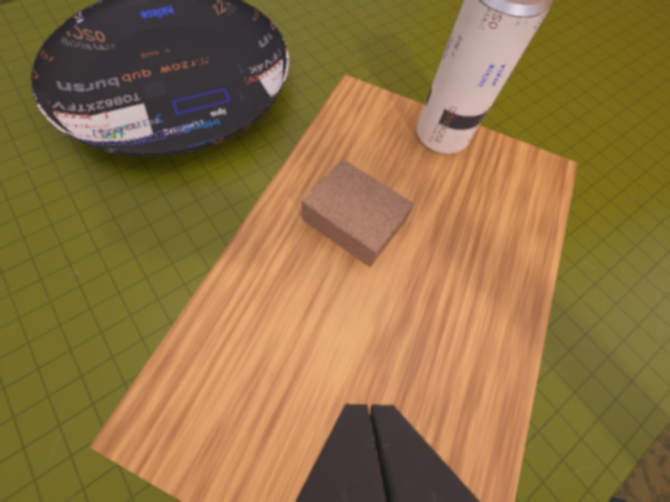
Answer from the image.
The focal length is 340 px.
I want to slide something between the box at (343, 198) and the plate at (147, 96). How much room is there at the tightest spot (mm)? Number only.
88
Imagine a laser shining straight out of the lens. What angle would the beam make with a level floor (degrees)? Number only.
65
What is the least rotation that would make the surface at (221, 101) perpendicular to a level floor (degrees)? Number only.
90
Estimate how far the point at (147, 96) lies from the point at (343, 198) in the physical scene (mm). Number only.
231
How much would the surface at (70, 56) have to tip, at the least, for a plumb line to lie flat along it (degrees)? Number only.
59
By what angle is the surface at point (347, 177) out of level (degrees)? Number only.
0
